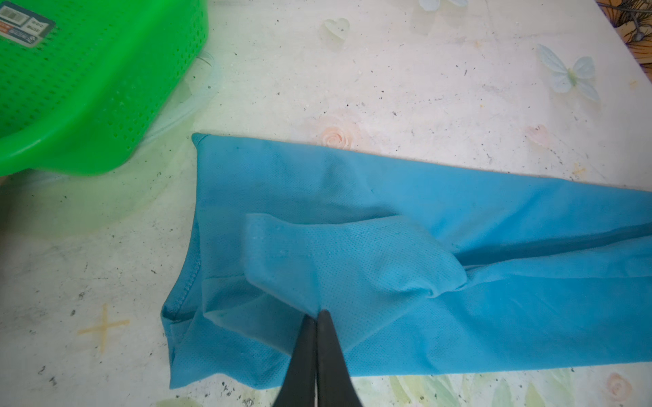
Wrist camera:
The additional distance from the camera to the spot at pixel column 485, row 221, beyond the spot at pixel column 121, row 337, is 7.2 cm.
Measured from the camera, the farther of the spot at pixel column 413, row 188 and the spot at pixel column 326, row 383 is the spot at pixel column 413, row 188.
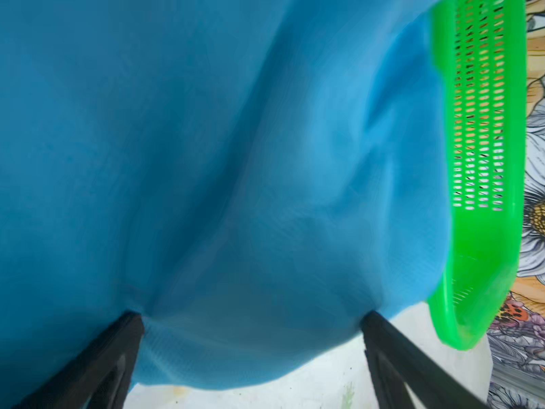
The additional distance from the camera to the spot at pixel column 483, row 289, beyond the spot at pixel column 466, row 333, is 5.6 cm.
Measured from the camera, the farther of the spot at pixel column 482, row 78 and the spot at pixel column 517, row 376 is the spot at pixel column 517, row 376.
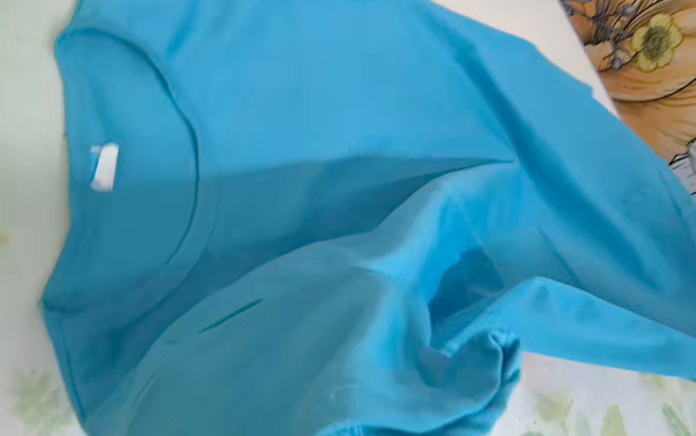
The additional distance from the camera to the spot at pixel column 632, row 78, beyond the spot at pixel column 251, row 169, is 36.7 cm.
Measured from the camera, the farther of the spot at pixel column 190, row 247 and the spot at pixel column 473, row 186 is the spot at pixel column 473, row 186.
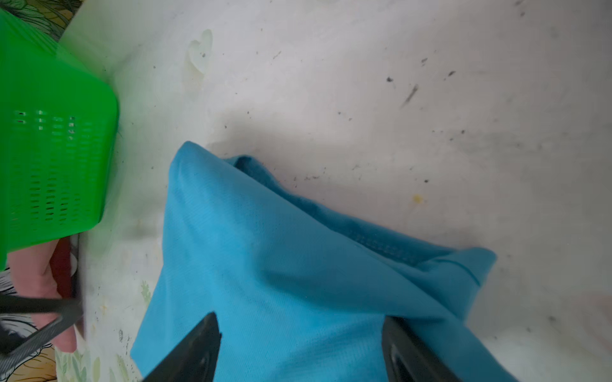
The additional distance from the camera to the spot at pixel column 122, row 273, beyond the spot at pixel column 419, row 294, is 20.7 cm.
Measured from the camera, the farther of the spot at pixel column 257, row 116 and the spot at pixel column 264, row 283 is the spot at pixel column 257, row 116.
